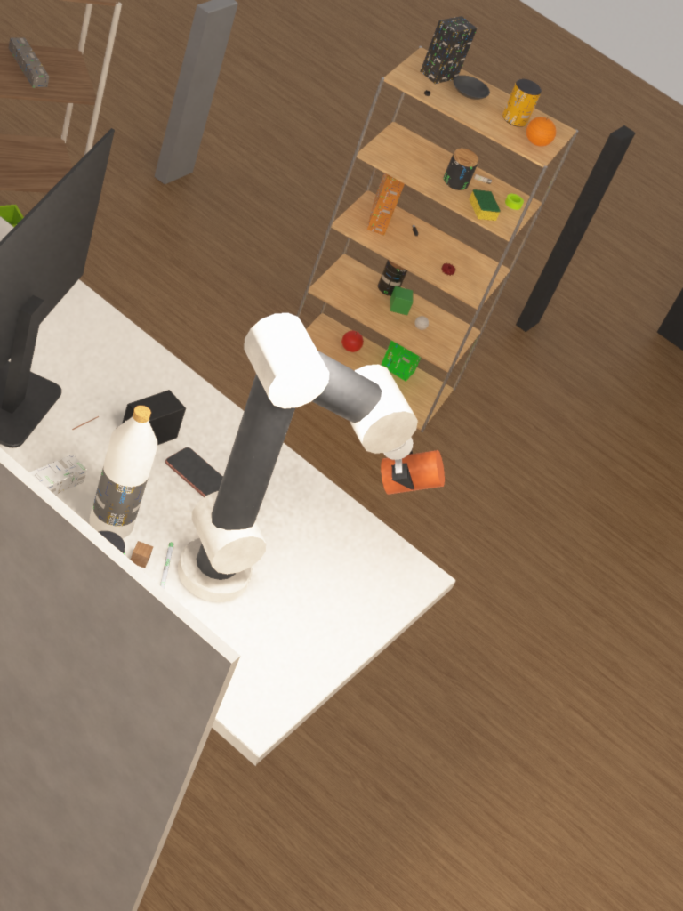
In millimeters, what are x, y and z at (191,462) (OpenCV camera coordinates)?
(-312, 14, 3043)

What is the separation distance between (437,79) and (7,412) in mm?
1698

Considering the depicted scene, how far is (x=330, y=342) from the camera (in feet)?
15.589

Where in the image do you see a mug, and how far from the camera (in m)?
[419,471], 2.833 m

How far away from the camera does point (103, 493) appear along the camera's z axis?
9.101ft

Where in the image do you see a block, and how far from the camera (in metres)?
(141, 554), 2.798 metres

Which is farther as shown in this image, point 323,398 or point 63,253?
point 63,253

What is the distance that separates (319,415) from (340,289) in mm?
400

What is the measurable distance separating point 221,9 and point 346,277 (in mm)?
962

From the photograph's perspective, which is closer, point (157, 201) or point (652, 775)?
point (652, 775)

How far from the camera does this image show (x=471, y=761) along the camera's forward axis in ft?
12.289

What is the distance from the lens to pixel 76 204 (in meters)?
2.865

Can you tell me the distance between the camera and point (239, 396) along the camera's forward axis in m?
4.452

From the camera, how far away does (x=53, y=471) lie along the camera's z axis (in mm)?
2870

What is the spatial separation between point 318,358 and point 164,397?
2.263ft

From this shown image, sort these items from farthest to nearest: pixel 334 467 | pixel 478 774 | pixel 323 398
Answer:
pixel 334 467, pixel 478 774, pixel 323 398

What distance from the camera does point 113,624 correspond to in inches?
84.98

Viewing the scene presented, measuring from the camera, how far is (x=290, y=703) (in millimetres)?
2698

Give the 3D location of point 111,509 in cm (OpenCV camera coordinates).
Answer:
(-43.9, 10.3, 278.7)
